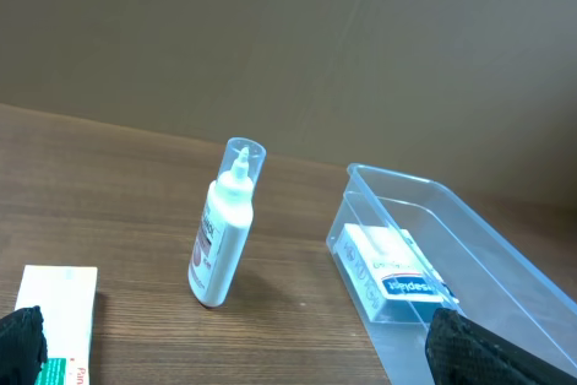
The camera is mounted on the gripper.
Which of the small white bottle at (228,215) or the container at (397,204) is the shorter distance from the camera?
It's the small white bottle.

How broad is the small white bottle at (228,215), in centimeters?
I'd say 3.7 cm.

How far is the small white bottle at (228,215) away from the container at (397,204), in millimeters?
It comes to 261 mm.

